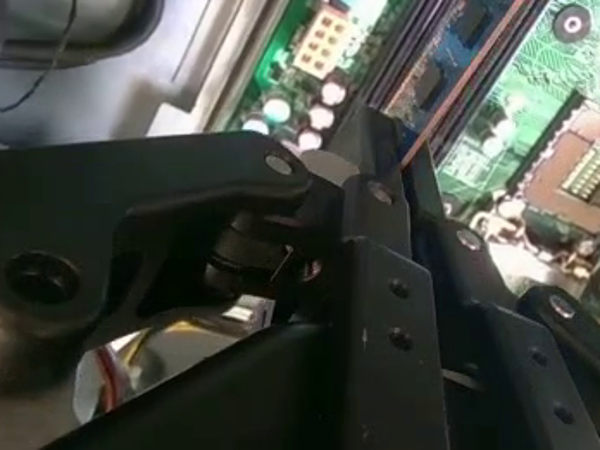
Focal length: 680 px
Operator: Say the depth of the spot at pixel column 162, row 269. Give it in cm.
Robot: Estimated at 10.0 cm.
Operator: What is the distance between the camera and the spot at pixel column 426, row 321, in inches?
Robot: 3.5 in, roughly.
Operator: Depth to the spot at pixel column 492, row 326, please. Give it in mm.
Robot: That's 94 mm.
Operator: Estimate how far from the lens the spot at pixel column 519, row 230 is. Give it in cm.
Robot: I'd say 23.7 cm.
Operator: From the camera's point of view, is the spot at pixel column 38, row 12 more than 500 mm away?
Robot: No
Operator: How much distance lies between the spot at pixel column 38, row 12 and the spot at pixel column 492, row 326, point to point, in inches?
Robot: About 7.2 in, straight-line.
